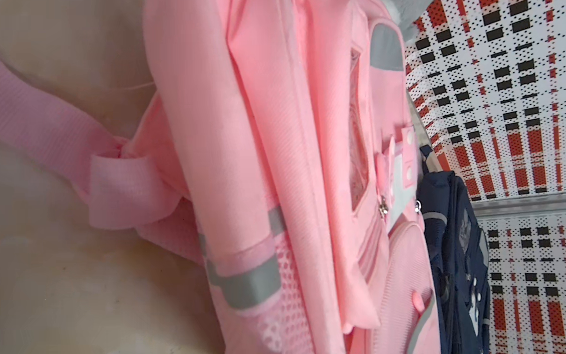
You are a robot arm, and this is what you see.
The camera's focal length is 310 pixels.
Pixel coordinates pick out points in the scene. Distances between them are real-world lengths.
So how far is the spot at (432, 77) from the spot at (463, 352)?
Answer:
roughly 45.7 centimetres
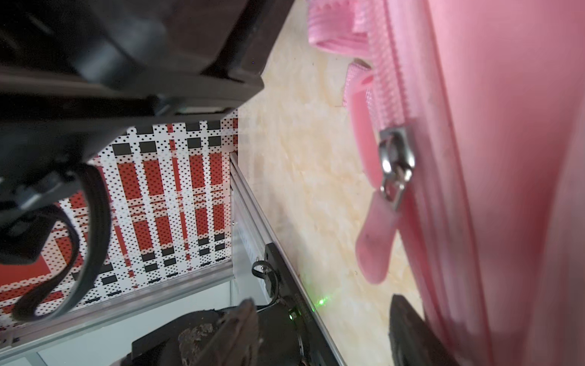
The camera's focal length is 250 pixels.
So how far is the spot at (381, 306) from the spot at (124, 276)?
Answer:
roughly 58.2 centimetres
